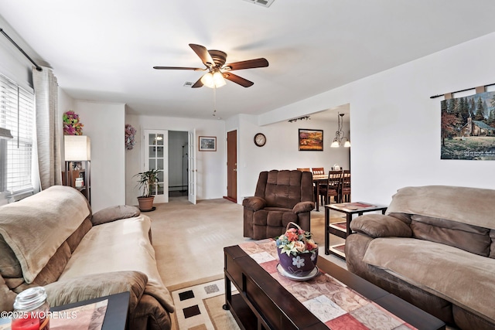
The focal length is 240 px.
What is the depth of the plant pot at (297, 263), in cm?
142.8
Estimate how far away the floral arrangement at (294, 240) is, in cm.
146.3
